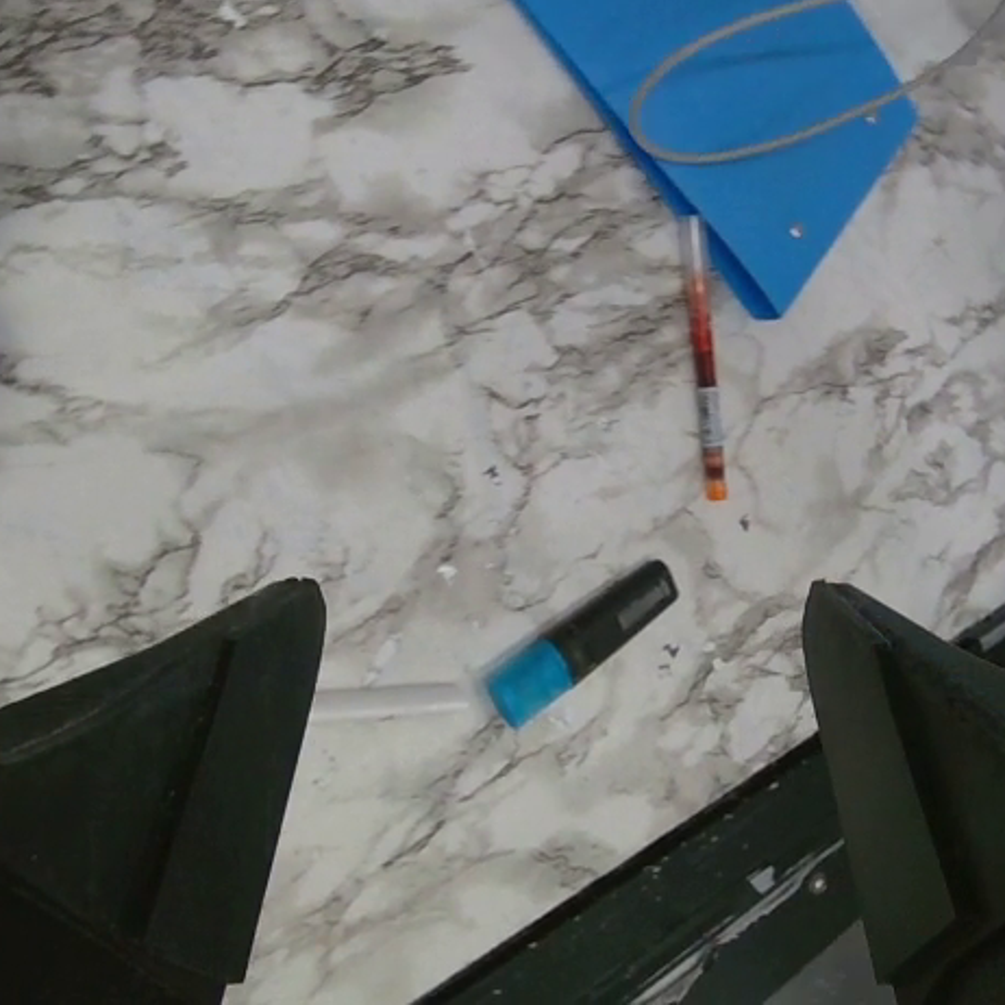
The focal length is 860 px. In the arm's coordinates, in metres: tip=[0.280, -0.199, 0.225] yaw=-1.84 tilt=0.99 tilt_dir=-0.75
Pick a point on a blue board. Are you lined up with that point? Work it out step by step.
Blue board: at (610, 16)
Going straight down, the gripper lands at: (264, 527)
Offset right in the picture ≈ 0.148 m
Offset up in the picture ≈ 0.226 m
Picture right, in the arm's axes = (cos(yaw), sin(yaw)) = (cos(-1.84), sin(-1.84)) = (-0.266, -0.964)
Picture up, in the arm's axes = (-sin(yaw), cos(yaw)) = (0.964, -0.266)
Move = offset right × picture right + offset up × picture up = 0.148 × (-0.266, -0.964) + 0.226 × (0.964, -0.266) = (0.178, -0.203) m
Target = tip + move = (0.280, -0.199) + (0.178, -0.203) = (0.458, -0.402) m
Length of the move = √(0.178² + (-0.203)²) = 0.270 m
Lined up (within 0.02 m)? 0.270 ≥ 0.02, so no
